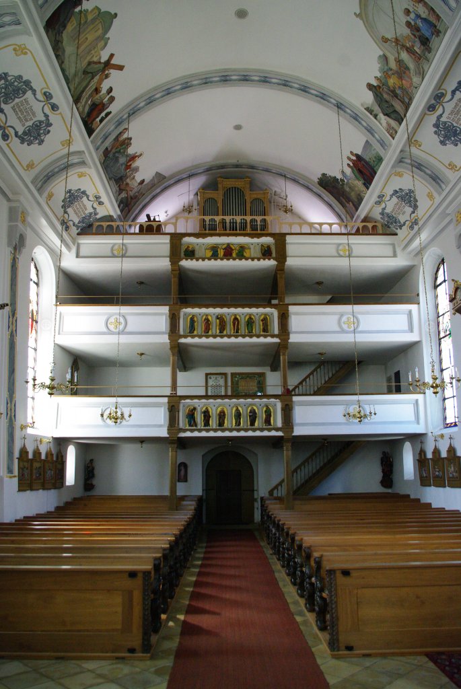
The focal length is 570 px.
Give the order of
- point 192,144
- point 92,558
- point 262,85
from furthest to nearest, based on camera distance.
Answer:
1. point 192,144
2. point 262,85
3. point 92,558

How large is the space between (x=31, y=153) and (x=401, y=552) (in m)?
10.9

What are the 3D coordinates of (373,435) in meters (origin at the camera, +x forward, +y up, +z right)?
(15.93, -2.55, 3.99)

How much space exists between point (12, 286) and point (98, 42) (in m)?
5.55

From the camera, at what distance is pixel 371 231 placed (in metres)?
17.4

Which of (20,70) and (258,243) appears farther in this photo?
(258,243)

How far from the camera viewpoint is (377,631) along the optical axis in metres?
5.76

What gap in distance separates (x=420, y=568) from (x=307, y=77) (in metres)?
12.6

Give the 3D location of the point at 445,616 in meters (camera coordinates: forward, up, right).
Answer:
(5.80, -2.78, 2.20)

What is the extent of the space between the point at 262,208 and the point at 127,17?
28.5 feet

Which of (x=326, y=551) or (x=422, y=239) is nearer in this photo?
(x=326, y=551)

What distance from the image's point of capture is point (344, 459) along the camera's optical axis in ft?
61.1

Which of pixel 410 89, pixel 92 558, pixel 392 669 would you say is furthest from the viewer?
pixel 410 89

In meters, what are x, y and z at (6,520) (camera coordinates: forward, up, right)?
(11.65, -3.60, -4.59)

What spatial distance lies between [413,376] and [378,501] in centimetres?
370

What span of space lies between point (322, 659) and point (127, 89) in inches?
519

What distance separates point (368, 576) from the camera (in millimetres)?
5785

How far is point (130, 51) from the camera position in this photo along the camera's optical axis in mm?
12992

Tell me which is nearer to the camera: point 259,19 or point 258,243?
point 259,19

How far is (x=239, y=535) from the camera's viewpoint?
55.4ft

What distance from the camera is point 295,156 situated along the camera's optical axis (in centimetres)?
1817

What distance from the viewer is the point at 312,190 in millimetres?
19281

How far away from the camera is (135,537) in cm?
845
